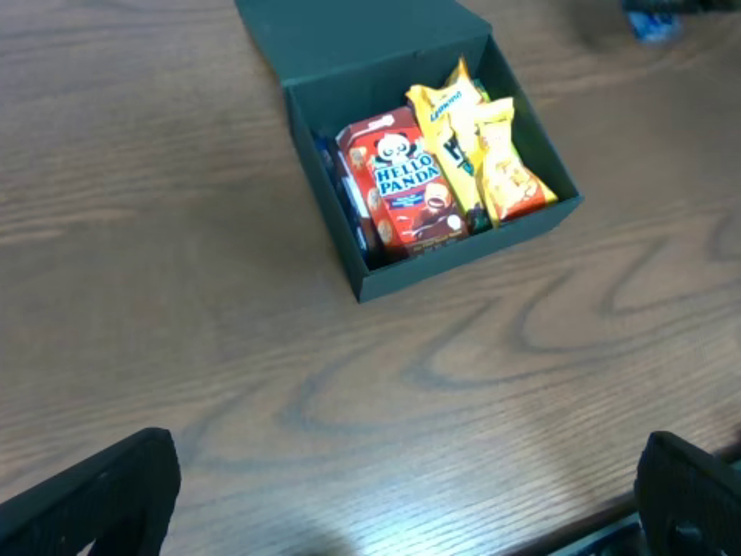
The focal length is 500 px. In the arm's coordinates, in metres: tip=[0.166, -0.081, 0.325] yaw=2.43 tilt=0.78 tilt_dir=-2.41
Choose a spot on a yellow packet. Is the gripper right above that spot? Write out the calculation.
Yellow packet: pixel (514, 192)
Spot straight below the gripper: (348, 445)
Offset right in the image ~ 0.132 m
Offset up in the image ~ 0.209 m
Image right, in the arm's axes = (cos(yaw), sin(yaw)) = (cos(2.43), sin(2.43)) = (-0.757, 0.653)
Image up, in the arm's axes = (-sin(yaw), cos(yaw)) = (-0.653, -0.757)
Move = offset right * image right + offset up * image up = 0.132 * (-0.757, 0.653) + 0.209 * (-0.653, -0.757) = (-0.236, -0.072) m
Goal = tip + move = (0.166, -0.081) + (-0.236, -0.072) = (-0.070, -0.153) m
Distance to move = sqrt((-0.236)**2 + (-0.072)**2) = 0.247 m
Lined up (within 0.02 m)? 0.247 >= 0.02, so no
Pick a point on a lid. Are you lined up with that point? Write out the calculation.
Lid: pixel (318, 36)
Spot straight below the gripper: (348, 445)
Offset right in the image ~ -0.045 m
Offset up in the image ~ 0.351 m
Image right, in the arm's axes = (cos(yaw), sin(yaw)) = (cos(2.43), sin(2.43)) = (-0.757, 0.653)
Image up, in the arm's axes = (-sin(yaw), cos(yaw)) = (-0.653, -0.757)
Move = offset right * image right + offset up * image up = -0.045 * (-0.757, 0.653) + 0.351 * (-0.653, -0.757) = (-0.195, -0.295) m
Goal = tip + move = (0.166, -0.081) + (-0.195, -0.295) = (-0.029, -0.376) m
Distance to move = sqrt((-0.195)**2 + (-0.295)**2) = 0.354 m
Lined up (within 0.02 m)? 0.354 >= 0.02, so no
